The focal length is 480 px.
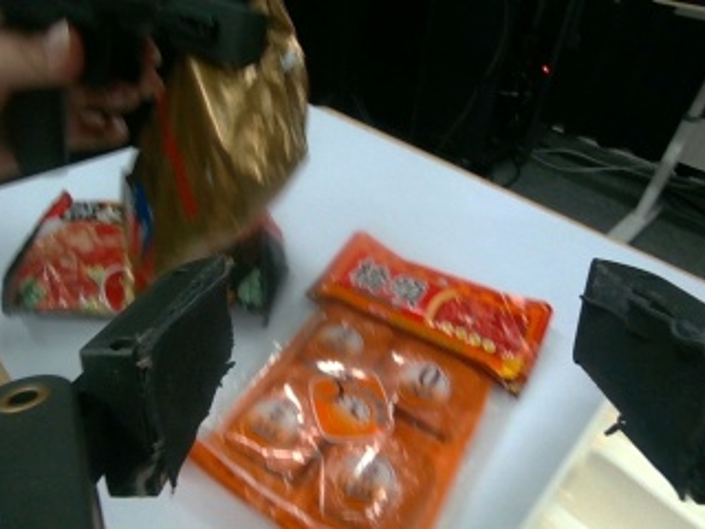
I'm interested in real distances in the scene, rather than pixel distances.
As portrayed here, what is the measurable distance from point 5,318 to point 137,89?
247 millimetres

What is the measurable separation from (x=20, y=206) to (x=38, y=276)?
6.74 inches

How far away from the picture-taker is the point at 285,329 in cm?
38.3

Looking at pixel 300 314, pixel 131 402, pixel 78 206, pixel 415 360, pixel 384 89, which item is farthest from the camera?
pixel 384 89

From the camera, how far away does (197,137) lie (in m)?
0.214

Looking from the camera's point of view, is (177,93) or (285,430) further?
(285,430)

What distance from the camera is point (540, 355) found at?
0.378 metres

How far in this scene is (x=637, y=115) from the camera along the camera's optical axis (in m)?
1.935

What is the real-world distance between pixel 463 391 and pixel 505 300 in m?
0.104

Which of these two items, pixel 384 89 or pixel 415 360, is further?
pixel 384 89

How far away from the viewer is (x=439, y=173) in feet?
1.942

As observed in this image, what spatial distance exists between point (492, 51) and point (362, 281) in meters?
1.315

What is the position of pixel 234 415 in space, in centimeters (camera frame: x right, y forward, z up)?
(-7.5, 30.5, -9.6)

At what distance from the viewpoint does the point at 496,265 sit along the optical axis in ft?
1.512

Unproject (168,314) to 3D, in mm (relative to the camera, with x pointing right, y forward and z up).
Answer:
(-28, 73, -8)

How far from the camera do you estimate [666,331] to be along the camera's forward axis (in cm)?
7.1

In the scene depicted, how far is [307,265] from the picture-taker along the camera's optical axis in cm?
44.4
